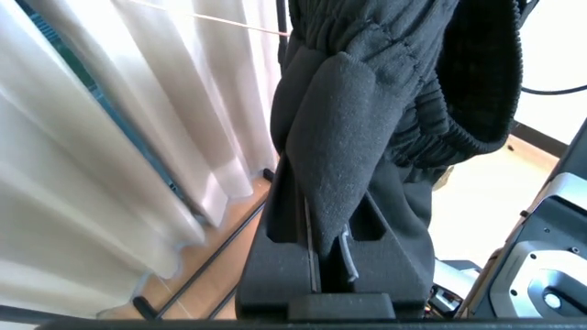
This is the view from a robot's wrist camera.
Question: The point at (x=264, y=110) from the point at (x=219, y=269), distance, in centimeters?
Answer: roughly 70.4 cm

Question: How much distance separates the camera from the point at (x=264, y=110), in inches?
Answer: Somewhere near 44.3 in.

